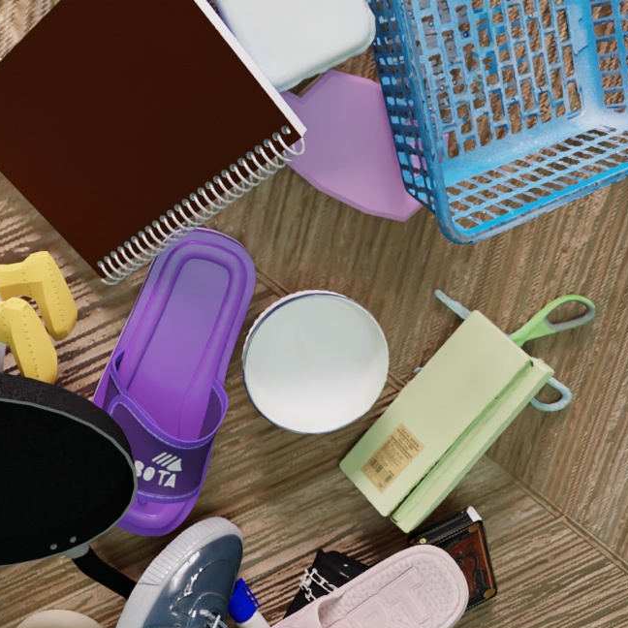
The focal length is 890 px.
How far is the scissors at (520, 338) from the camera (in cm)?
78.5
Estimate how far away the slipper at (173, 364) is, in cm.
70.3
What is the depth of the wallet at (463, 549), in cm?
81.6
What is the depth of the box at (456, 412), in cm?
77.9
